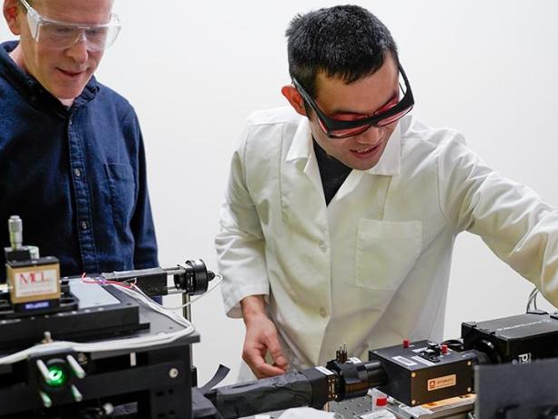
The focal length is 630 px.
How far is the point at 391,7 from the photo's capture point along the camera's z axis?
2.78m

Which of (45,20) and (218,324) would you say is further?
(218,324)

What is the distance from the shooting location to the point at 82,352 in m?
0.72

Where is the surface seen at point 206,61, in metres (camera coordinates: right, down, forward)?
(-0.29, -0.58, 2.48)

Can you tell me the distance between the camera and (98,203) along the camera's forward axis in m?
1.43

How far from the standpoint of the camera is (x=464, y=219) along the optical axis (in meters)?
1.41

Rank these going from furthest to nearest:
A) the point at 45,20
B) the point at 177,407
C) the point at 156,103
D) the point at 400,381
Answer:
the point at 156,103, the point at 45,20, the point at 400,381, the point at 177,407

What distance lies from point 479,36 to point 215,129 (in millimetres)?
1345

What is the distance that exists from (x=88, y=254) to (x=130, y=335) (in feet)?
2.20

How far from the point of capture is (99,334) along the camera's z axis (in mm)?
775

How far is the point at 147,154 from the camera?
8.02 feet

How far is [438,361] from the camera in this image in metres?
1.05

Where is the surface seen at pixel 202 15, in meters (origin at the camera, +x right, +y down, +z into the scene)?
(-0.30, -0.75, 2.44)

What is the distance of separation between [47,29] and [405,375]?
3.07 ft

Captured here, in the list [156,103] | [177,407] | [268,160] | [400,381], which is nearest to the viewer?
[177,407]

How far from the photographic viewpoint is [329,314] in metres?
1.46

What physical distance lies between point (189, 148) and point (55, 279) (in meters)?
1.78

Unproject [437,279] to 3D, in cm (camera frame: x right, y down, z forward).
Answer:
(38, 17, 150)

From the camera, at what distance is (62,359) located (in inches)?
27.7

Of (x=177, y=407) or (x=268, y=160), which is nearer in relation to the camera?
(x=177, y=407)

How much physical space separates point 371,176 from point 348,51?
1.14 feet

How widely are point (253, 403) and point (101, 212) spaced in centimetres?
67

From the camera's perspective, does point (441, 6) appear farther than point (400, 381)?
Yes
